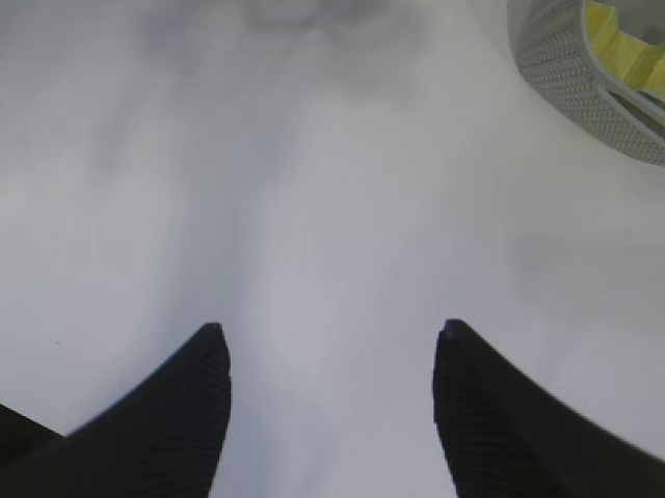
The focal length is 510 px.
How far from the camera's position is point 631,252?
1.175ft

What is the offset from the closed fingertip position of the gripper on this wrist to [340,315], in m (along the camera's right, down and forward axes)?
(0.005, 0.031, 0.214)

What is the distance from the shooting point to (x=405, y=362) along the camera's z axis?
345 mm

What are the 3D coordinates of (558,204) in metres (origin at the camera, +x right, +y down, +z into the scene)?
(0.152, -0.017, 0.347)

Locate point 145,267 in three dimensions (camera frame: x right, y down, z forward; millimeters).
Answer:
(-116, 23, 314)

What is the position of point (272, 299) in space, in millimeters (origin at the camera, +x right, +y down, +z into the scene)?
(-40, 45, 327)

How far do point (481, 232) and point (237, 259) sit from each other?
0.532 ft

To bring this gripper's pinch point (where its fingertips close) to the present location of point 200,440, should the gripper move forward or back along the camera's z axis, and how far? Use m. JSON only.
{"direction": "back", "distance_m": 0.026}

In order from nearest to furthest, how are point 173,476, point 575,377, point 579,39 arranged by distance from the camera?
point 173,476 → point 579,39 → point 575,377

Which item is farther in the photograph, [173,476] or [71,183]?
[71,183]

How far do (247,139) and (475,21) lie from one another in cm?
16.3

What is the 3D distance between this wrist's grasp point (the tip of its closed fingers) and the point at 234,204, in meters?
0.21

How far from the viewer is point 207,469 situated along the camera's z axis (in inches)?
3.94

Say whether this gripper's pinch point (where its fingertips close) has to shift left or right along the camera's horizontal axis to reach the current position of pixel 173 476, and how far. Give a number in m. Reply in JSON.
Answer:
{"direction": "left", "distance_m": 0.024}

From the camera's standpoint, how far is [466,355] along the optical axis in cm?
9.7

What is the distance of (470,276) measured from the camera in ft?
1.13

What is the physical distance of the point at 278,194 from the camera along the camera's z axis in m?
0.32

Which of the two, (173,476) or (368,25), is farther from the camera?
(368,25)

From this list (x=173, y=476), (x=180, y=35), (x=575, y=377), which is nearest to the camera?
(x=173, y=476)

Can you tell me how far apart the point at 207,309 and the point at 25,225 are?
0.12m

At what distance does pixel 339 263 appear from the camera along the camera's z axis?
1.086 feet

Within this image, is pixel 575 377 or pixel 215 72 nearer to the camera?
pixel 215 72

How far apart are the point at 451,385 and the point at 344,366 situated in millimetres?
243

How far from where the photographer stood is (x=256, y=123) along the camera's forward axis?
1.030 ft

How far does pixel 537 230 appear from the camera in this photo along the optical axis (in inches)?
13.67

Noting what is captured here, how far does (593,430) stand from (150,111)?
290 mm

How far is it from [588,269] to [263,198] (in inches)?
8.98
